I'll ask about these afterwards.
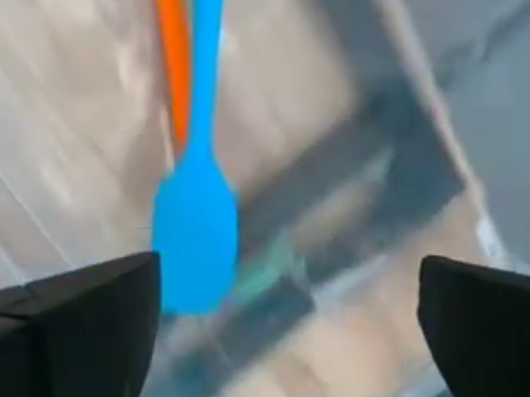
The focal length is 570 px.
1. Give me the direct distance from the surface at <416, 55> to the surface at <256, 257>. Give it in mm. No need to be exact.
147 millimeters
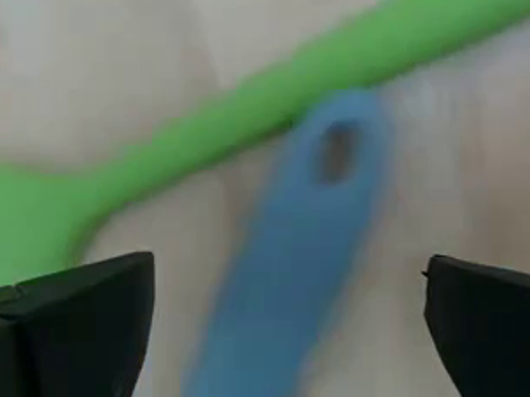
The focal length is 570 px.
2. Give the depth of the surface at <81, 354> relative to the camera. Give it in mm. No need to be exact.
71 millimeters
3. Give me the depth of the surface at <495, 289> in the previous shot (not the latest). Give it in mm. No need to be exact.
86 millimeters
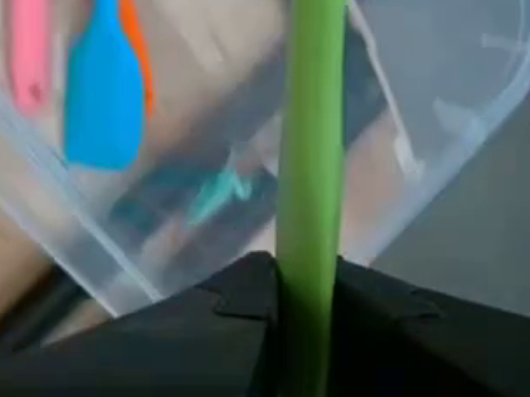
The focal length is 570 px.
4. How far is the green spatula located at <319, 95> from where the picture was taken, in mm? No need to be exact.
80 millimeters
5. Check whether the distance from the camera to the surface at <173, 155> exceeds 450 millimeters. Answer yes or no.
no
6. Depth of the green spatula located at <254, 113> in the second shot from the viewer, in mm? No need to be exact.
115 millimeters
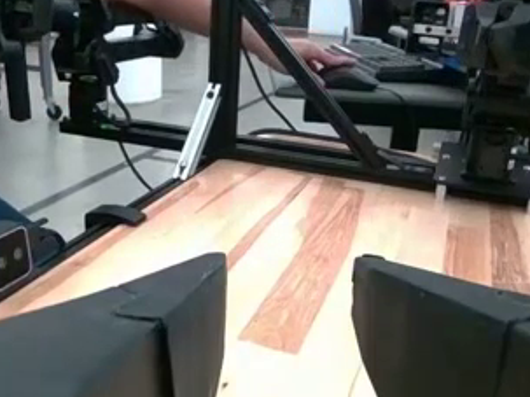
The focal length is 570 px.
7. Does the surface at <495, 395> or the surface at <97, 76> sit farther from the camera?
the surface at <97, 76>
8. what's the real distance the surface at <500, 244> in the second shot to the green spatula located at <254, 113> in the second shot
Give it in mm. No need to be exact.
57 millimeters
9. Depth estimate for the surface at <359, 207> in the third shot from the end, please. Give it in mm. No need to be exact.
116 millimeters
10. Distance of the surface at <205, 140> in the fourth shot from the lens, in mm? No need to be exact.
772 millimeters
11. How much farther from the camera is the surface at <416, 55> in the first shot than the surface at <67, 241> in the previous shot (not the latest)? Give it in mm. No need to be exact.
196 millimeters
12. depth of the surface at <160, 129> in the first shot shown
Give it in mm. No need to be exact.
280 millimeters
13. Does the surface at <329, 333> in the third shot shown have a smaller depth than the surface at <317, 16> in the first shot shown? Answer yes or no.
yes
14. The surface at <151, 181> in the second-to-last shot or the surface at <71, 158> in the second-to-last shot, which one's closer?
the surface at <71, 158> in the second-to-last shot
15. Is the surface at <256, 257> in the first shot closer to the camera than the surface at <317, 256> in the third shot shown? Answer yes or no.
no
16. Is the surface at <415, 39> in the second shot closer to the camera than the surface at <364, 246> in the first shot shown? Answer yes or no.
yes
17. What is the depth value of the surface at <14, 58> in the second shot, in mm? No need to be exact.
126 millimeters
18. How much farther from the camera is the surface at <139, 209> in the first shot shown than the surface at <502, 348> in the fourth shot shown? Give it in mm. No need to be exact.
224 millimeters
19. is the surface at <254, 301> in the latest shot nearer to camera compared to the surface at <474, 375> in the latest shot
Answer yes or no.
no
